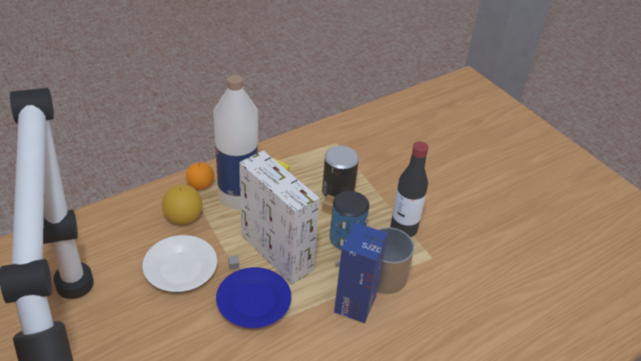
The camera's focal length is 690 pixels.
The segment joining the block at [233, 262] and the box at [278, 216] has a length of 0.16 meters.
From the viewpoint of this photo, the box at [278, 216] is 1.28 meters away.
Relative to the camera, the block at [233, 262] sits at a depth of 1.37 meters.
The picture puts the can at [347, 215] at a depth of 1.36 meters.
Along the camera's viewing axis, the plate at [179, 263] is 1.38 meters out.
